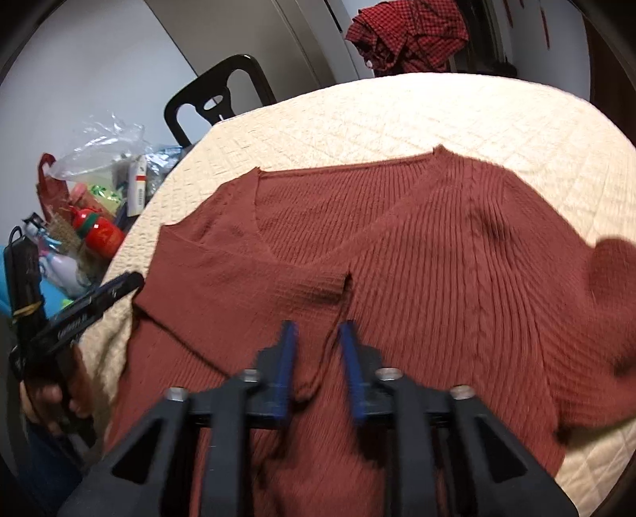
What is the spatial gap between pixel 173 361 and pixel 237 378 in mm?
119

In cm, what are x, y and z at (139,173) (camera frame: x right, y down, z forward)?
(-40.3, -21.3, 41.7)

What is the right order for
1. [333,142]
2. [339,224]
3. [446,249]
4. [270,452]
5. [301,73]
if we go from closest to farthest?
[270,452] < [446,249] < [339,224] < [333,142] < [301,73]

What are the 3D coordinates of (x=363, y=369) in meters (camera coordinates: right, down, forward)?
(0.018, 0.038, 0.083)

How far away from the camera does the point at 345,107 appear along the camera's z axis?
0.978 feet

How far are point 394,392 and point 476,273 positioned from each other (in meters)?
0.077

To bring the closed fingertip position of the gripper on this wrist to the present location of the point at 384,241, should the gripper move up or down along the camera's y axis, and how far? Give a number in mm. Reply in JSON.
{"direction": "up", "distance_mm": 51}

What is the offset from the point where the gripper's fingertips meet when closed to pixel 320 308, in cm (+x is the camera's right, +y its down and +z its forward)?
(0.1, -1.4, 0.1)

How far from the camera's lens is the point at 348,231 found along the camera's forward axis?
6.29 inches

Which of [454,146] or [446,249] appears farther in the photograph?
[454,146]

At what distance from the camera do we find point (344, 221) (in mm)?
166

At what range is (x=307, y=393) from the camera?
10.9 centimetres

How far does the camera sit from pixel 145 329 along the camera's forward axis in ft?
0.613

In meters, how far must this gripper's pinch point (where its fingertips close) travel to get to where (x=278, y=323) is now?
0.023

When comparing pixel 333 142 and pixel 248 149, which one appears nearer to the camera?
pixel 333 142

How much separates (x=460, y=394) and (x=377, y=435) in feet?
0.155

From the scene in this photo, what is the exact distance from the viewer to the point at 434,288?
0.112 m

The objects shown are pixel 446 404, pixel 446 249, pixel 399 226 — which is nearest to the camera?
pixel 446 404

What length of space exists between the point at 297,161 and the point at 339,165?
0.063 metres

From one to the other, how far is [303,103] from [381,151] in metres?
0.276

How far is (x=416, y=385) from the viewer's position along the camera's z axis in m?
0.068

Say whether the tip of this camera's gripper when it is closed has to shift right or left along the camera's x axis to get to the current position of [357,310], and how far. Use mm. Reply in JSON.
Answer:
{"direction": "right", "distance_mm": 21}

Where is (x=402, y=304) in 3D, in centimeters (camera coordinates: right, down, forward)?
(4.3, 1.9, 11.6)

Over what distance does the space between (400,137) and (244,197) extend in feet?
0.553

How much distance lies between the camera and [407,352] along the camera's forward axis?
102 millimetres

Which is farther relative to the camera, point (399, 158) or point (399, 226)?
point (399, 158)

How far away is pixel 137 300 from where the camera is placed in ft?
0.658
